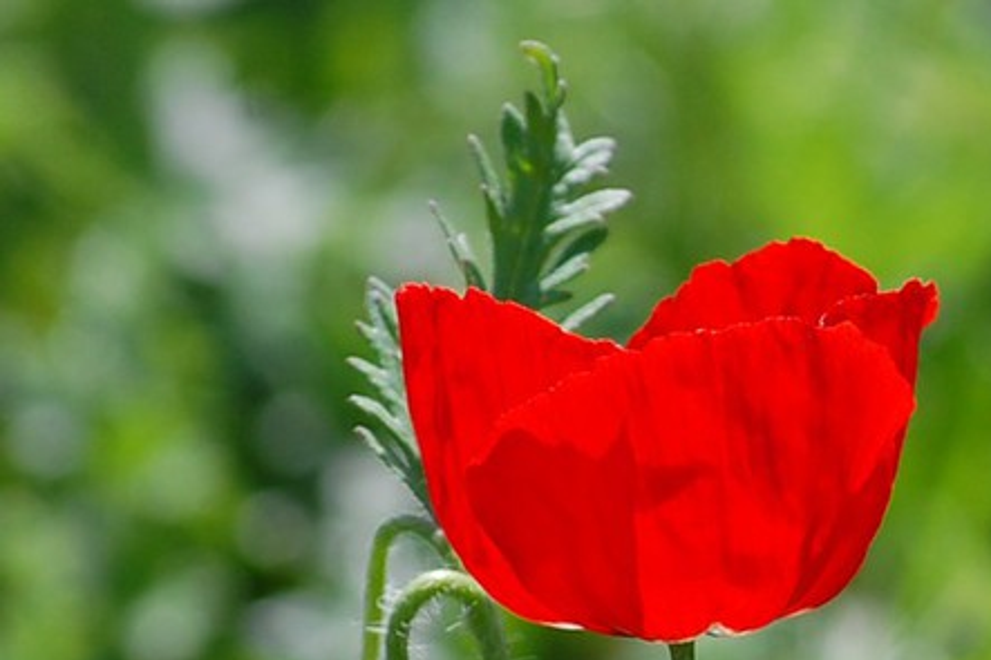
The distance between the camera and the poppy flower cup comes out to 18.4 inches.
